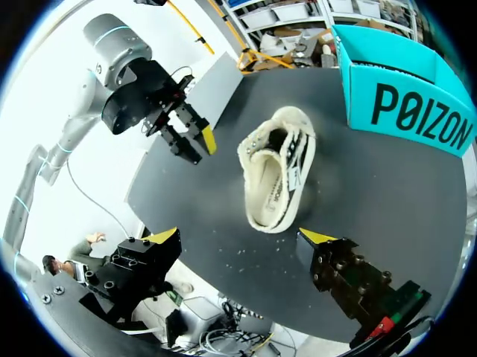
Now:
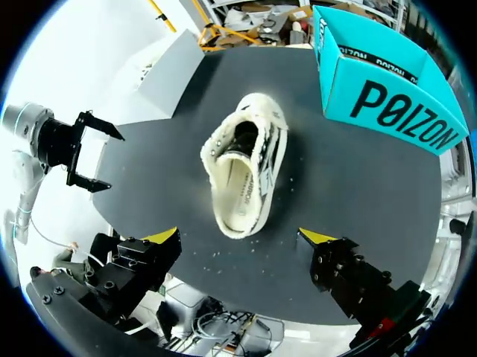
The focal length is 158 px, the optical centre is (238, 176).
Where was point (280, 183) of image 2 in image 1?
[308, 185]
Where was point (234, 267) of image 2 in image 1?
[257, 266]
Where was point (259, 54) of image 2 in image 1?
[291, 74]
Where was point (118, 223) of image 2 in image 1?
[152, 220]
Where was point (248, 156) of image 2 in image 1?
[278, 152]
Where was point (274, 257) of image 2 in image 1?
[298, 258]
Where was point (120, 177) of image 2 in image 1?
[159, 179]
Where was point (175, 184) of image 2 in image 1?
[212, 185]
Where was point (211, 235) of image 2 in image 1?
[238, 233]
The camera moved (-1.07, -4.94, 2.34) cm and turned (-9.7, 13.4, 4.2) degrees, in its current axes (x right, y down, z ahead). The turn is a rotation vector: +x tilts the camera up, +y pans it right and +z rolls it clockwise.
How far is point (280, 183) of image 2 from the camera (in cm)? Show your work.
Same point in image 1: (308, 185)
Lens distortion: too large to triangulate
Estimated depth ≈ 26.7 cm
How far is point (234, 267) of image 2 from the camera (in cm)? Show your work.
Same point in image 1: (257, 266)
Lens distortion: too large to triangulate
Estimated depth ≈ 25.5 cm
